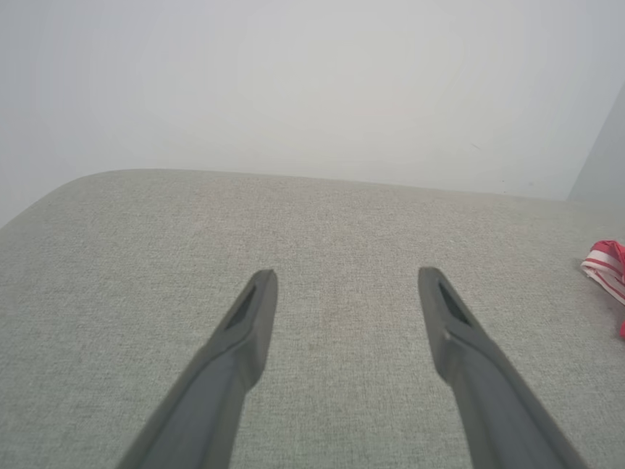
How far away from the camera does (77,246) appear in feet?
1.141

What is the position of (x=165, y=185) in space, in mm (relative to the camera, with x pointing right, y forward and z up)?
(-182, 459, 61)

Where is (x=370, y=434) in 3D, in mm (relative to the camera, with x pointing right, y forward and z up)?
(33, 204, -114)

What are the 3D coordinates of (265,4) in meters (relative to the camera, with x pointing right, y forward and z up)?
(-0.075, 0.546, 0.361)

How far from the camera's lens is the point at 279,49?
581 mm

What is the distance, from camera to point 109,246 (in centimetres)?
34.3

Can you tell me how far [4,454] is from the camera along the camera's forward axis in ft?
0.643

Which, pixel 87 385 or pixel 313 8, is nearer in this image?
pixel 87 385

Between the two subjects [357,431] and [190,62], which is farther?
[190,62]

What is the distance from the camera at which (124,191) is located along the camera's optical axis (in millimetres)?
444

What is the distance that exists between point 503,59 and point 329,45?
0.308 m

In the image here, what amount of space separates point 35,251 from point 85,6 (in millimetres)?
437

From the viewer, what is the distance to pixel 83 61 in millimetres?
602

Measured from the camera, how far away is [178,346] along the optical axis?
0.249 metres

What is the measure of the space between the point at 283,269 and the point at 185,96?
45.9 cm

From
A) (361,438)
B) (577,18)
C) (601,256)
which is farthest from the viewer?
(577,18)

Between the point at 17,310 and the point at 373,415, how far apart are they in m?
0.266

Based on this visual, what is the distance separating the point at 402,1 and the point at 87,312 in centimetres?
58.5

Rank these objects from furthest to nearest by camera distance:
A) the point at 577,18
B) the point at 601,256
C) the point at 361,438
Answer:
the point at 577,18, the point at 601,256, the point at 361,438

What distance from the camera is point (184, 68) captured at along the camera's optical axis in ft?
1.975

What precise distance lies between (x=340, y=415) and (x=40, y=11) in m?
0.722

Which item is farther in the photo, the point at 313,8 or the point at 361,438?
the point at 313,8

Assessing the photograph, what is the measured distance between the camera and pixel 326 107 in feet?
2.067
